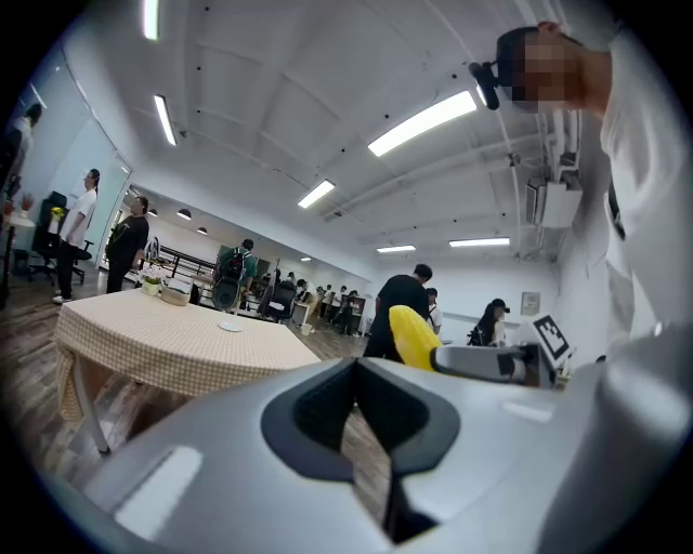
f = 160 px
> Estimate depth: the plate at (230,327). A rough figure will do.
0.8 meters, roughly.
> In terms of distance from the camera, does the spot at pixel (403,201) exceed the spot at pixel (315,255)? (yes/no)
no
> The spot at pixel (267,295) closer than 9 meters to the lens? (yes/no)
yes
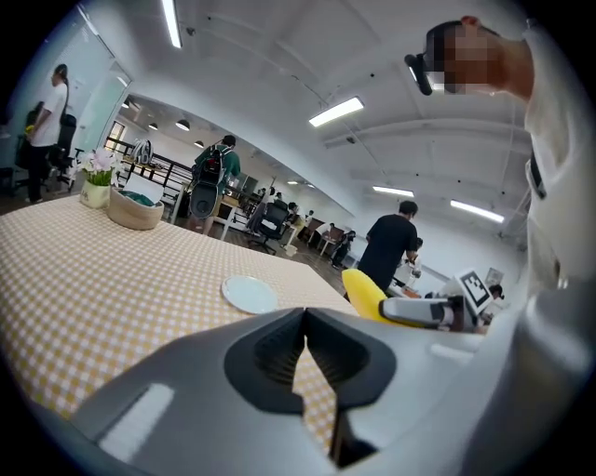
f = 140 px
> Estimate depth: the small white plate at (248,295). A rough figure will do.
0.3 meters, roughly.
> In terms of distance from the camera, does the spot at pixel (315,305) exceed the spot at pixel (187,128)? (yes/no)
no
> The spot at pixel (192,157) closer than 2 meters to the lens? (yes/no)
no
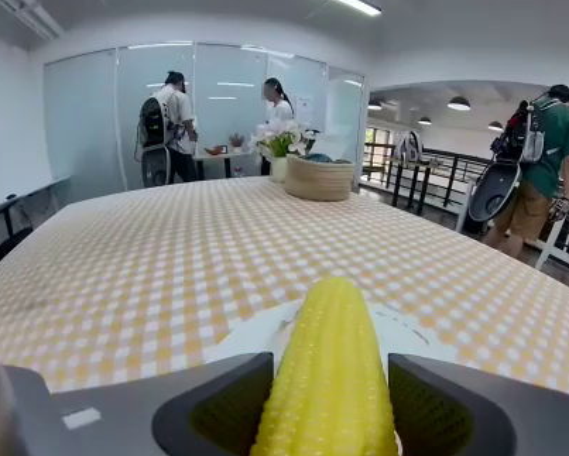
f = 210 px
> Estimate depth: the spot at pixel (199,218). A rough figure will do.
0.4 meters, roughly.
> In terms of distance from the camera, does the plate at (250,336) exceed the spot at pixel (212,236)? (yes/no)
no
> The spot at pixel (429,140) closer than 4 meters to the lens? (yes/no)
no
